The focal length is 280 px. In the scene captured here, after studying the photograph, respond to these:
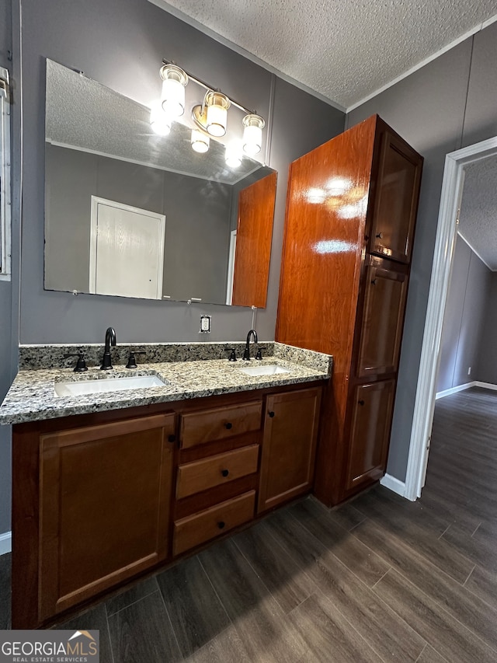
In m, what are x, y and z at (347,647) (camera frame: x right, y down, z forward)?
(0.38, 1.20, 1.04)

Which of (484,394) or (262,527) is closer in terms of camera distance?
(262,527)

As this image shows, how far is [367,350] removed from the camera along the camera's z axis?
1701 mm

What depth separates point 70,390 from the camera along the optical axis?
4.17ft

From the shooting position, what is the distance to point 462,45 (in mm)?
1627

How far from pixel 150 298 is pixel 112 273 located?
23 centimetres

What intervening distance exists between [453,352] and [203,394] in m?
5.01

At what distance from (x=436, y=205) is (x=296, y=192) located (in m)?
0.91

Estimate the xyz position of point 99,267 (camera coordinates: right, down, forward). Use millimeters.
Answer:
(-783, -335, 1448)

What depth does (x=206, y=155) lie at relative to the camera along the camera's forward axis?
5.64 feet

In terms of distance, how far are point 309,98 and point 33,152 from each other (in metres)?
1.89

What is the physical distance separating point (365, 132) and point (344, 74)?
79 centimetres

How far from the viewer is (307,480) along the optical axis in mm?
1806

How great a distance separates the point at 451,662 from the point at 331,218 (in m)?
2.07

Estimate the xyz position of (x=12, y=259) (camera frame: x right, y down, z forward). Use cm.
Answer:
(-108, -33, 126)

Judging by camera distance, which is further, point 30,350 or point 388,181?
point 388,181

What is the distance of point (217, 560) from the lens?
4.51ft

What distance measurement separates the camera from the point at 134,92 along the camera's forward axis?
146cm

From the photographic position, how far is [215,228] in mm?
1808

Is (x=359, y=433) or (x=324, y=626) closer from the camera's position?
(x=324, y=626)

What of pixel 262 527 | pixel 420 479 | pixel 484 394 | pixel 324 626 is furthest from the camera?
pixel 484 394

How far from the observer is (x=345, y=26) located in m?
1.57

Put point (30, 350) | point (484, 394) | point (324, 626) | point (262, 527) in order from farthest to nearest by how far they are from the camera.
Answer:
point (484, 394)
point (262, 527)
point (30, 350)
point (324, 626)
